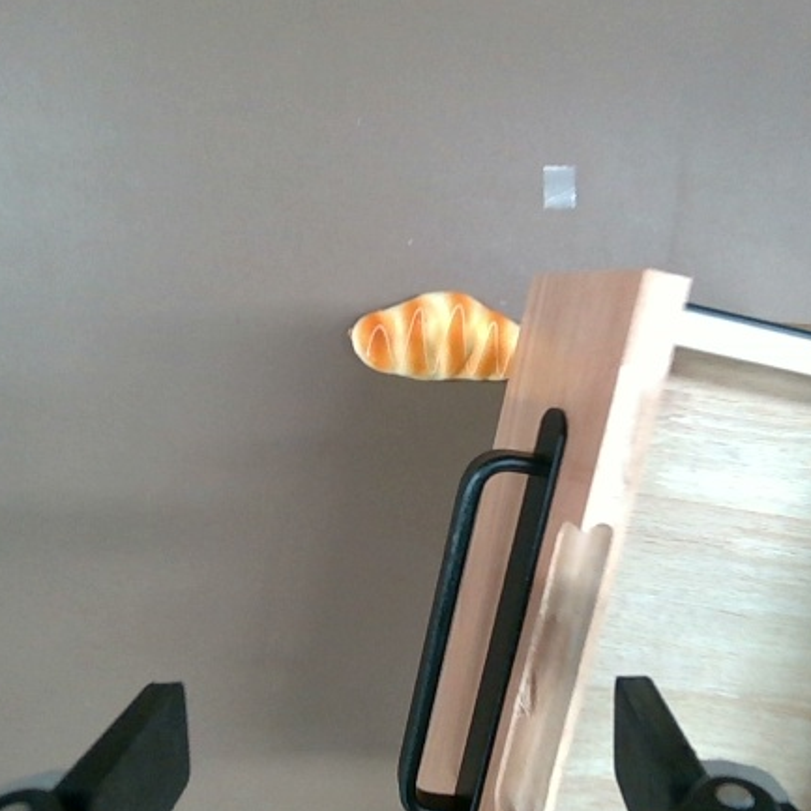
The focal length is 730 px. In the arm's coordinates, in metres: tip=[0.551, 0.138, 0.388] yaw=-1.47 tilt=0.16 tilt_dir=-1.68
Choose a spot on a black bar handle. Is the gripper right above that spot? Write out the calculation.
Black bar handle: pixel (426, 806)
Spot straight below the gripper: (349, 394)
Error right in the picture: about 0.020 m
Error up in the picture: about -0.139 m
Picture right, in the arm's axes = (cos(yaw), sin(yaw)) = (cos(-1.47), sin(-1.47)) = (0.101, -0.995)
Picture up, in the arm's axes = (-sin(yaw), cos(yaw)) = (0.995, 0.101)
Move = error right * picture right + error up * picture up = 0.020 * (0.101, -0.995) + (-0.139) * (0.995, 0.101) = (-0.136, -0.034) m
Target = tip + move = (0.551, 0.138) + (-0.136, -0.034) = (0.415, 0.104) m
Distance to move = sqrt((-0.136)^2 + (-0.034)^2) = 0.140 m
Lined up (within 0.02 m)? 0.140 >= 0.02, so no
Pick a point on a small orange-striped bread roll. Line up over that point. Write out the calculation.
Small orange-striped bread roll: pixel (441, 334)
Spot straight below the gripper: (349, 394)
Error right in the picture: about 0.063 m
Error up in the picture: about 0.045 m
Picture right, in the arm's axes = (cos(yaw), sin(yaw)) = (cos(-1.47), sin(-1.47)) = (0.101, -0.995)
Picture up, in the arm's axes = (-sin(yaw), cos(yaw)) = (0.995, 0.101)
Move = error right * picture right + error up * picture up = 0.063 * (0.101, -0.995) + 0.045 * (0.995, 0.101) = (0.051, -0.058) m
Target = tip + move = (0.551, 0.138) + (0.051, -0.058) = (0.602, 0.080) m
Distance to move = sqrt(0.051^2 + (-0.058)^2) = 0.077 m
Lined up to begin with (within 0.02 m)? 0.077 >= 0.02, so no
